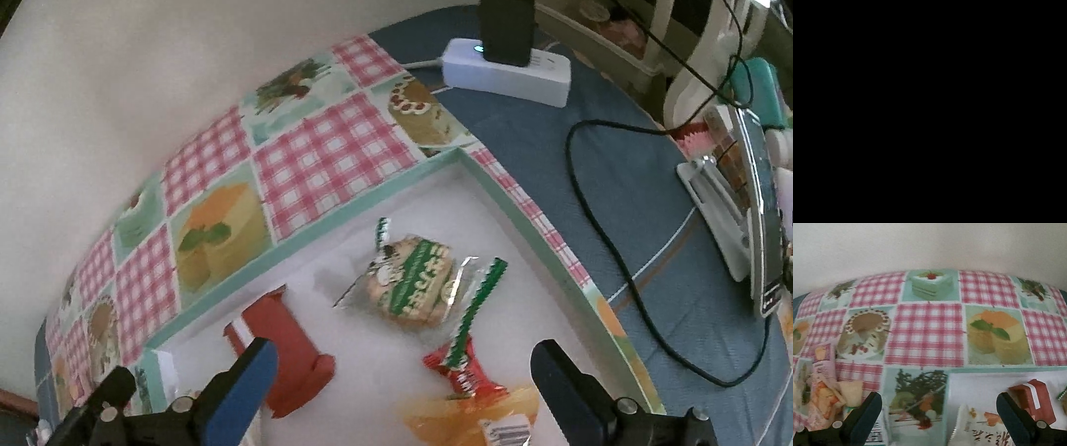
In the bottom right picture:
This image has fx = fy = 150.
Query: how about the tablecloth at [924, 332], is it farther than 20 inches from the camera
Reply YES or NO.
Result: NO
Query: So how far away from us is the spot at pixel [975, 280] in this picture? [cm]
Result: Approx. 28.9 centimeters
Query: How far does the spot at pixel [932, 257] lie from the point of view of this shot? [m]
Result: Approx. 0.315 meters
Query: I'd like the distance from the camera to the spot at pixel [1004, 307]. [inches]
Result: Approx. 10.0 inches
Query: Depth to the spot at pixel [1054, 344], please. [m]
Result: Approx. 0.205 meters
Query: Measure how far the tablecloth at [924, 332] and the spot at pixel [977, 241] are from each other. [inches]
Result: Approx. 9.2 inches
